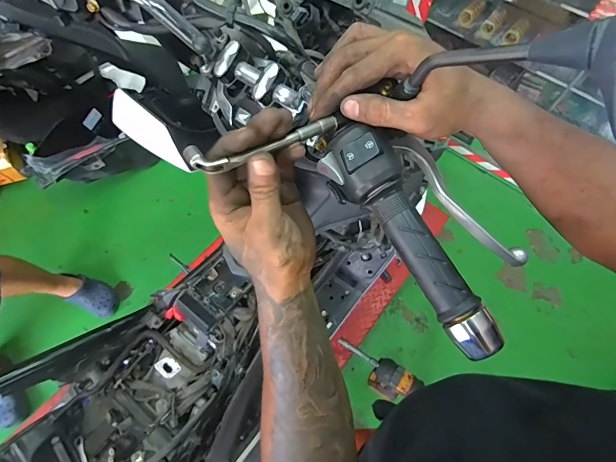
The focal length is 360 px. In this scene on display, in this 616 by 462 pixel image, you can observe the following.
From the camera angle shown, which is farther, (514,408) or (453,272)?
(514,408)

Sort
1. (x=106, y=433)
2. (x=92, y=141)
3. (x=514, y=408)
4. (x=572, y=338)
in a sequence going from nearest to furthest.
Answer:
(x=514, y=408)
(x=106, y=433)
(x=572, y=338)
(x=92, y=141)

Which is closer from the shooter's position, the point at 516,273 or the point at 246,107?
the point at 246,107

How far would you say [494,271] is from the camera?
1.613m

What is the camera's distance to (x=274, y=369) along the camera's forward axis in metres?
0.330

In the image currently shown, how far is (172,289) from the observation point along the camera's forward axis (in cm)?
76.6

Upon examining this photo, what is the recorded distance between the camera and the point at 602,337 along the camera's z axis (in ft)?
4.606

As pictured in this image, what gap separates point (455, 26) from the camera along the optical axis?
1553mm

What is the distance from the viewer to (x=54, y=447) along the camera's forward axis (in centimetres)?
70.8

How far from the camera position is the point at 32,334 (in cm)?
139.9

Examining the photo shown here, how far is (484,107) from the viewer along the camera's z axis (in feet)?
0.952

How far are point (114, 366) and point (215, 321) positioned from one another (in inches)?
11.58

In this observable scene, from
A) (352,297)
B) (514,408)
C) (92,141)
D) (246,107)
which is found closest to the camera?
(514,408)

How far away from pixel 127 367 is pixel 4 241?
1206 millimetres

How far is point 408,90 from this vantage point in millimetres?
275

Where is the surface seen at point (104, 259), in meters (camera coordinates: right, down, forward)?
(-0.877, 0.125, 1.545)

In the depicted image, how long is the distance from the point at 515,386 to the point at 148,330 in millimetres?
743

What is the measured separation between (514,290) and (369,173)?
1.586 meters

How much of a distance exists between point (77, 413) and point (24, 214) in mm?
1206

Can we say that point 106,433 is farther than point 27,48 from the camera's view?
No

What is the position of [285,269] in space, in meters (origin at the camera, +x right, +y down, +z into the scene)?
(-0.018, 0.031, 0.289)

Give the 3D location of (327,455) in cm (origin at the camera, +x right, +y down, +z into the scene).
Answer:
(1.8, 20.8, 33.2)

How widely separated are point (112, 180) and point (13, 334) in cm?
72.2
